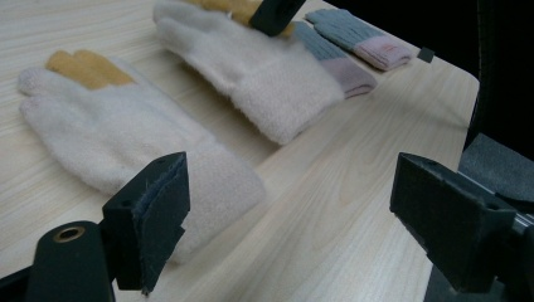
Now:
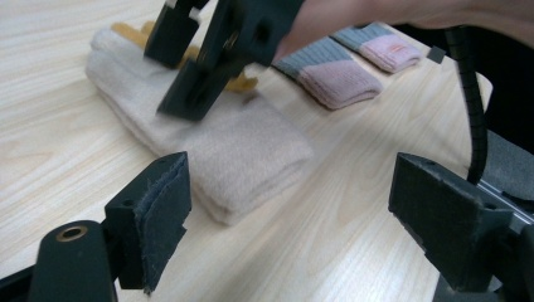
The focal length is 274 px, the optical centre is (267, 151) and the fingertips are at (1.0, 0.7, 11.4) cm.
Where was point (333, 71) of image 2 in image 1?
[329, 67]
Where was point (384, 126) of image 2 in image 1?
[379, 118]
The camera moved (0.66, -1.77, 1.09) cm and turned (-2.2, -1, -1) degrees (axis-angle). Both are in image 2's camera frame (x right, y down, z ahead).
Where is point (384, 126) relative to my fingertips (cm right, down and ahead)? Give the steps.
In image 1: (379, 118)
Lens distortion: small
With the camera's turn undone = (379, 118) rotated by (2.2, 1, 1) degrees = (386, 109)
Parallax in y = 109 - 126 = -17 px
Pixels from centre = 109 - 151 = -42 px
Depth = (focal length * move down - pixels from centre * move ahead) / parallax = (274 * (-1.77) - (-42) * 1.09) / (-17) = (-484.98 - (-45.78)) / (-17) = -439.2 / (-17) = 25.8 cm
Right of the camera = (x - centre x) * depth / focal length = (384 - 267) * 25.8 / 274 = 11.0 cm
Down from the camera = (y - centre y) * depth / focal length = (126 - 151) * 25.8 / 274 = -2.4 cm
From the fingertips = (right, down, depth) - fingertips = (11.0, -2.4, 25.8) - (1.0, 0.7, 11.4) = (10.0, -3.1, 14.4) cm
Between the fingers? no
